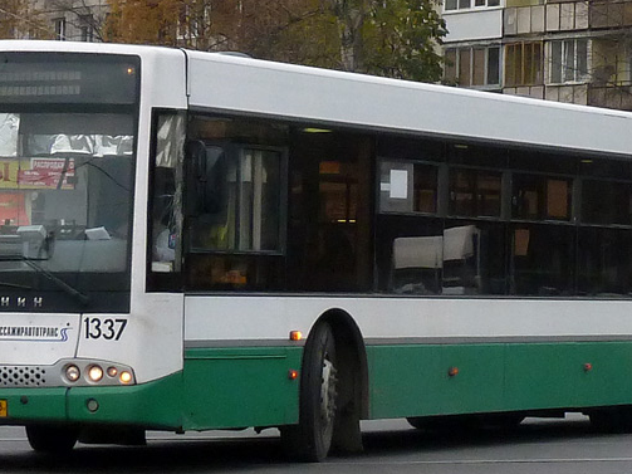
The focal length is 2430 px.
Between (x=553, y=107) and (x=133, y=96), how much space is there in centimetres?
549

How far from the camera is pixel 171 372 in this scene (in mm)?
15375

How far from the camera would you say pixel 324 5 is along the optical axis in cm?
4969

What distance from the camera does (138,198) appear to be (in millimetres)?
15315

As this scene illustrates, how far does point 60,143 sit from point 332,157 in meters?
2.39

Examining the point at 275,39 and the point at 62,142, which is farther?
the point at 275,39

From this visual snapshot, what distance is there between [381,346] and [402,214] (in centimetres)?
104

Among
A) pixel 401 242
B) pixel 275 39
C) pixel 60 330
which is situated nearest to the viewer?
pixel 60 330

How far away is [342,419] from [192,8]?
3752cm

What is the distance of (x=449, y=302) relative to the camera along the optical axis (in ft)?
60.7

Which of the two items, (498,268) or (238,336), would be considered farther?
(498,268)

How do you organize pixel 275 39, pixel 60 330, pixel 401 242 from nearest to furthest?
pixel 60 330 → pixel 401 242 → pixel 275 39

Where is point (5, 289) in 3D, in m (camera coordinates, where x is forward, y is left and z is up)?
(15.37, 1.96, -0.33)

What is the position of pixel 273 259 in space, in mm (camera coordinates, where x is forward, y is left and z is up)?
(16512, 290, -153)

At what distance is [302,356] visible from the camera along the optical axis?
16.7 metres

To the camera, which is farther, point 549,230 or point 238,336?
point 549,230

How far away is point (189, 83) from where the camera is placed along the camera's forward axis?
15.7 meters

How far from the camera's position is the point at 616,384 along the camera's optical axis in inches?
821

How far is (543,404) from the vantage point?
779 inches

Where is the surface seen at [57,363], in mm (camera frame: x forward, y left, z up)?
(15221, 1618, -793)

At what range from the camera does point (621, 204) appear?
2086 cm

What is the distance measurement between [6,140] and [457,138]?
432 cm

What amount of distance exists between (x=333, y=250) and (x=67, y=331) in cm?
257
